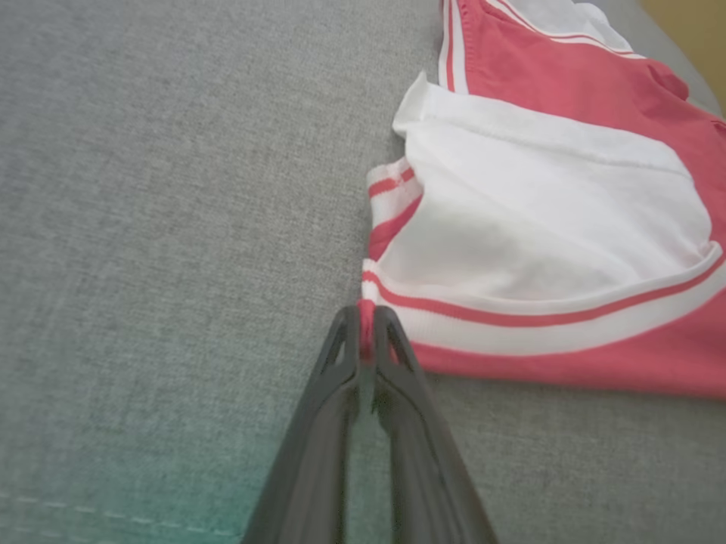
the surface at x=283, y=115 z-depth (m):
0.138
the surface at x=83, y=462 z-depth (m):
0.079
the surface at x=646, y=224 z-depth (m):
0.159
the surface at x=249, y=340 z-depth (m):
0.100
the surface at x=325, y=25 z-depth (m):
0.178
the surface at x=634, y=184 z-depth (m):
0.165
